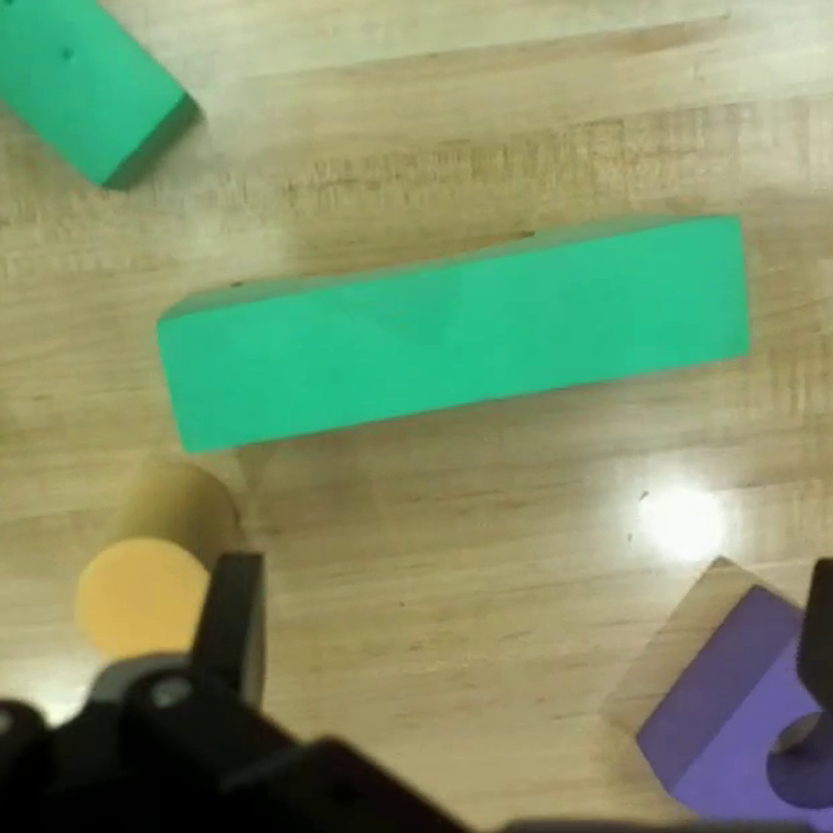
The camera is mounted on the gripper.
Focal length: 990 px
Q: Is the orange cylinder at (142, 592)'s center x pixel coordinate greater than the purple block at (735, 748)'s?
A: No
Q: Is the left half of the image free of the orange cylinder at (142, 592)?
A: No
